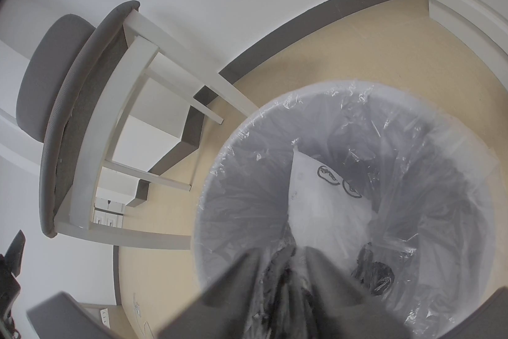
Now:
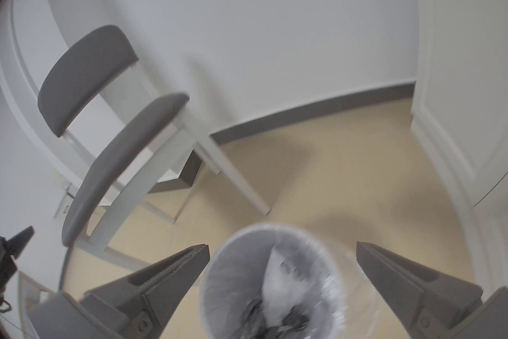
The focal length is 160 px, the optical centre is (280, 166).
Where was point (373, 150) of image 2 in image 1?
[394, 41]
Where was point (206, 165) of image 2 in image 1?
[209, 119]
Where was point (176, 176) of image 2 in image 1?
[178, 140]
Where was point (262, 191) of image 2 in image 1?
hidden
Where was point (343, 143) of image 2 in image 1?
[356, 43]
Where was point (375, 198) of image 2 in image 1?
[415, 88]
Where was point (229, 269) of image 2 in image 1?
[233, 202]
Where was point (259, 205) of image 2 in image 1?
hidden
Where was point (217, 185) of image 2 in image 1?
[223, 134]
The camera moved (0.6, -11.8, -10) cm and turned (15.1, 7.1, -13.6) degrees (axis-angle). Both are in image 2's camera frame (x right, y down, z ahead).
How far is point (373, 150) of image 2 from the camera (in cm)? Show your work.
Match in image 1: (394, 41)
Lens distortion: too large to triangulate
Estimated depth ≈ 54.6 cm
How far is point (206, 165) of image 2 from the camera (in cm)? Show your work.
Match in image 1: (209, 119)
Lens distortion: too large to triangulate
Estimated depth ≈ 84.5 cm
